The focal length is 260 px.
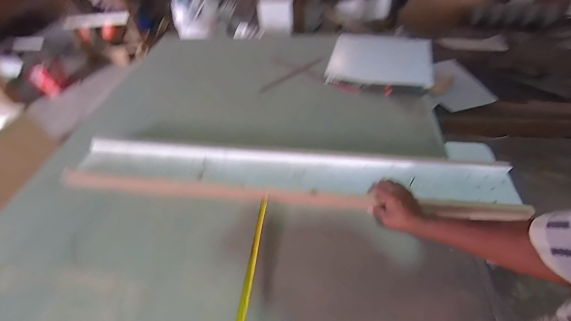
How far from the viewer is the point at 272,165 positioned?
2.453 feet

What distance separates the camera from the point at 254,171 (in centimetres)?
75.3

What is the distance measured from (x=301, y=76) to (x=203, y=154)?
0.448m

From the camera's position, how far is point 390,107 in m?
0.848

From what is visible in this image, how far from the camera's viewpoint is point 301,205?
0.653 m

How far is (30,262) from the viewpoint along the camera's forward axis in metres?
0.558

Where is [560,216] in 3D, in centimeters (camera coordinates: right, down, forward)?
(35.3, 7.1, 33.3)

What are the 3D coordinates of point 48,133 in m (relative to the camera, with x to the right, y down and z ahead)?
(-1.218, -0.140, 1.336)

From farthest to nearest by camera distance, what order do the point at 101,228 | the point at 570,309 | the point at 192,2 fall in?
the point at 192,2 > the point at 101,228 > the point at 570,309

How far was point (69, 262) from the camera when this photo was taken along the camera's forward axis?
57.9cm

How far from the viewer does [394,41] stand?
1292 mm

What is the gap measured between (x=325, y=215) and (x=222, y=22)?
199.1 cm

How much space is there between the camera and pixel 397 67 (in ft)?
4.714

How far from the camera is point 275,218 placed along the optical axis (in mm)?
643

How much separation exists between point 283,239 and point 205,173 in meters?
0.307

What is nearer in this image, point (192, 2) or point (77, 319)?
point (77, 319)

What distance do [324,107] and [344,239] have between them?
0.471 meters

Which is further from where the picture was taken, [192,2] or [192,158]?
[192,2]

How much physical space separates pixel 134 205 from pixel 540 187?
88.24 inches

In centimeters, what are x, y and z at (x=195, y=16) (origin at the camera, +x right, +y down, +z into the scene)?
(-74.3, -119.4, 215.6)

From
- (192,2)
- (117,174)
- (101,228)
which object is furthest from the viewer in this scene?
(192,2)

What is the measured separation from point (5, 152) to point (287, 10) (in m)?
1.560

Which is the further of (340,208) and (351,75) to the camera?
(351,75)
